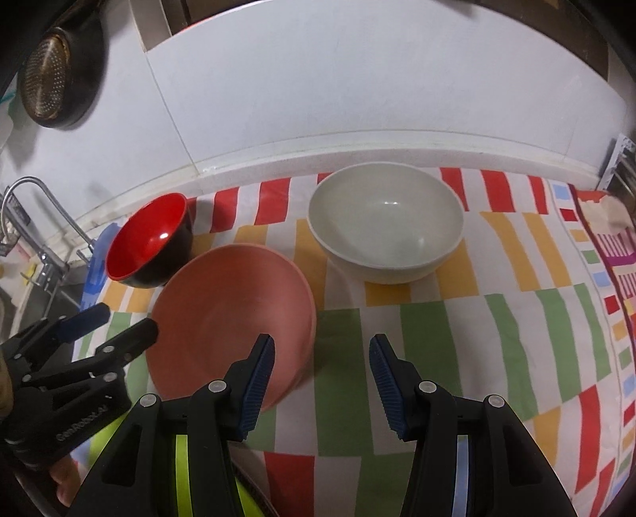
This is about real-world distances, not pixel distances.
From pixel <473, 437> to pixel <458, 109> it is 30.2 centimeters.
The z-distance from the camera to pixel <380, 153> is 24.9 centimeters.
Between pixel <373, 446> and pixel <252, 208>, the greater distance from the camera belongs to pixel <252, 208>.
